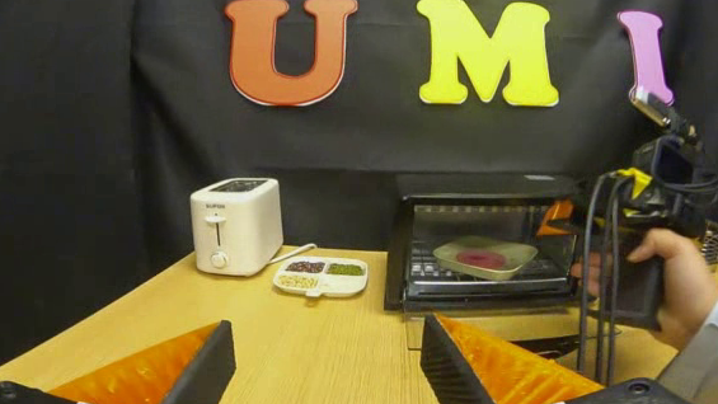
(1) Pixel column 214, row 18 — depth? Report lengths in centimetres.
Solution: 83.6
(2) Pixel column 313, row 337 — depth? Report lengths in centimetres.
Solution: 49.5
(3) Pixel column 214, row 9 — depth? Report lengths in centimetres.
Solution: 83.3
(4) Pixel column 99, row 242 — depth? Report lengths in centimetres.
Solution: 78.6
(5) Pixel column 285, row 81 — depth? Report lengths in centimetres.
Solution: 87.1
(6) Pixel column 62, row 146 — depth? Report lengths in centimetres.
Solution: 66.3
